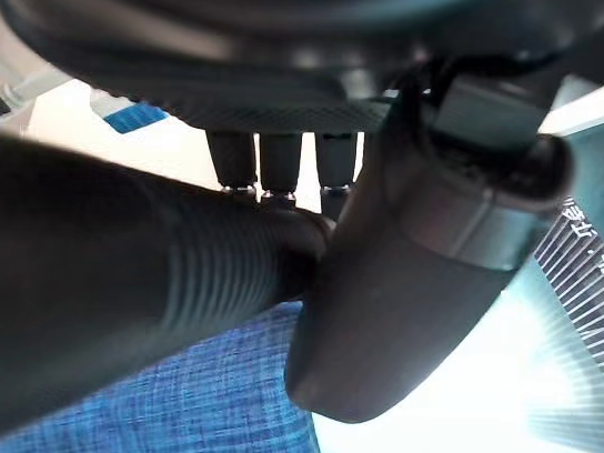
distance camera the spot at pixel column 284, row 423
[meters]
0.131 metres.

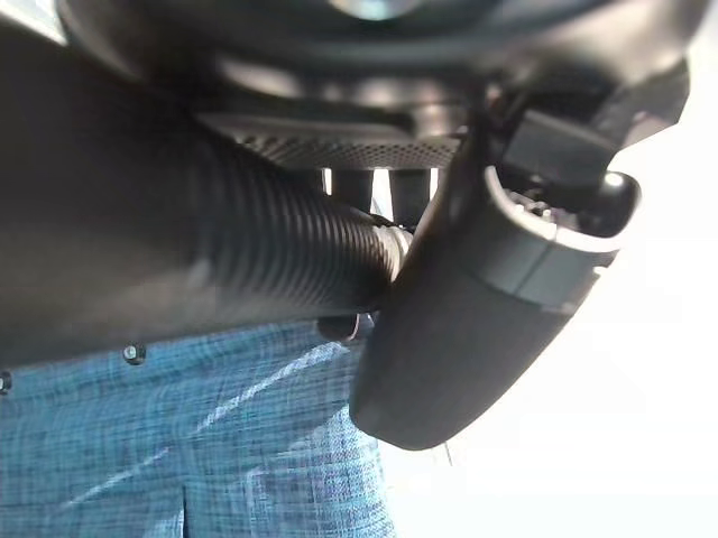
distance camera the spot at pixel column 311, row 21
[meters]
0.039 metres.

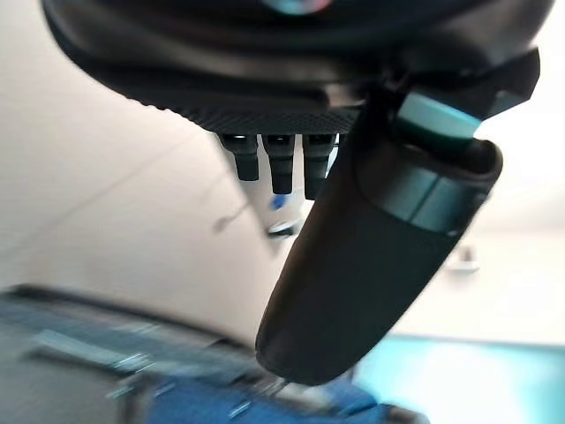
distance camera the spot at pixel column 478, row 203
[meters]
0.045 metres.

